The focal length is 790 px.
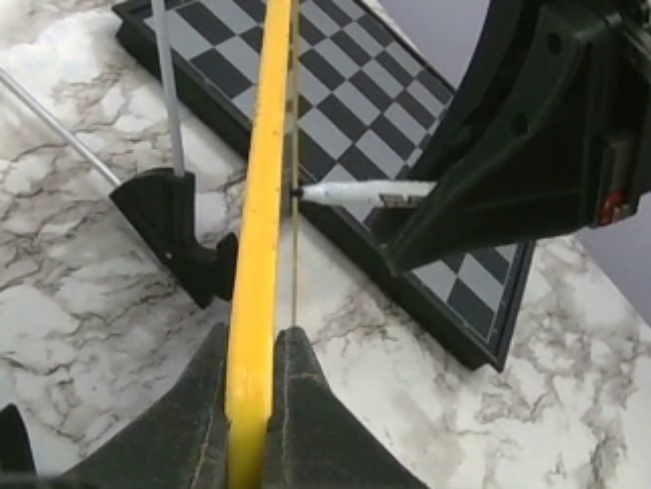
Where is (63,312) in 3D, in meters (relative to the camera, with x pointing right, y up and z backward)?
(-0.109, -0.028, -0.326)

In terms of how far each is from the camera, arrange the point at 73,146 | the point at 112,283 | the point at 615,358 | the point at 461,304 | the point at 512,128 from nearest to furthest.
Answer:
1. the point at 512,128
2. the point at 112,283
3. the point at 73,146
4. the point at 461,304
5. the point at 615,358

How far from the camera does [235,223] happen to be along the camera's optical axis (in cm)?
44.1

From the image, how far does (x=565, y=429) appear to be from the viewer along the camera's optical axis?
0.526 m

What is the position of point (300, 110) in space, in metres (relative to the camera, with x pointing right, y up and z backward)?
(-0.017, 0.088, -0.522)

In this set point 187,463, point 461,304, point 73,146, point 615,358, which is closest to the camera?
point 187,463

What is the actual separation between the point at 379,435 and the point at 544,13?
23.0 cm

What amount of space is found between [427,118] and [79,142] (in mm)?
338

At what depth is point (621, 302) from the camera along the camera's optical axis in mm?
726

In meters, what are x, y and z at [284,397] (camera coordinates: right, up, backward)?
(-0.006, -0.021, -0.108)

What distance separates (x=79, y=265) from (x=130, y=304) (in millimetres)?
28

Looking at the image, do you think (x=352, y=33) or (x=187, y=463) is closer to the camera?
(x=187, y=463)

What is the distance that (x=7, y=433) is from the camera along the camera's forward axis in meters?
0.248

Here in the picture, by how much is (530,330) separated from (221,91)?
28.4 centimetres

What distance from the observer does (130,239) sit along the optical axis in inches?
14.85

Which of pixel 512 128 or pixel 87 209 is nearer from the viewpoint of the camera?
pixel 512 128

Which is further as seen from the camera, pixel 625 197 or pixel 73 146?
pixel 73 146

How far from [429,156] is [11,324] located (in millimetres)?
178

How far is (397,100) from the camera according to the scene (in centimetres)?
63.3

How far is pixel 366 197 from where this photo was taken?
0.981 feet

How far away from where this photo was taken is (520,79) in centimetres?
27.9

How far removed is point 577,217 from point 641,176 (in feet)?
0.102

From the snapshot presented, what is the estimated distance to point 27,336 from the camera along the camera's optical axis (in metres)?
0.308
